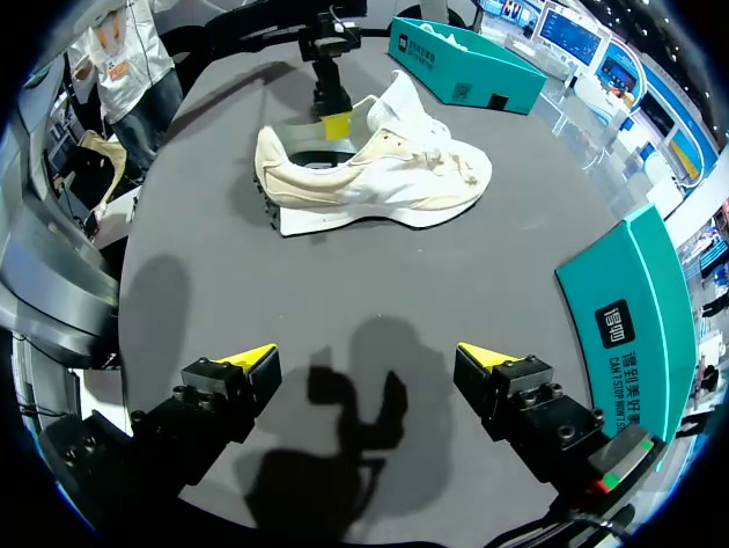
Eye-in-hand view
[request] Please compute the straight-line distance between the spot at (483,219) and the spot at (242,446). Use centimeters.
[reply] 39.4 centimeters
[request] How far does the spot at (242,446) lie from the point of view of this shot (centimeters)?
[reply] 17.9 centimeters
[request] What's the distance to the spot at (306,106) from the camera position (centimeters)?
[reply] 37.5 centimeters
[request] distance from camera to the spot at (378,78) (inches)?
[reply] 17.4 inches
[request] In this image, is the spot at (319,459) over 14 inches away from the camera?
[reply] no
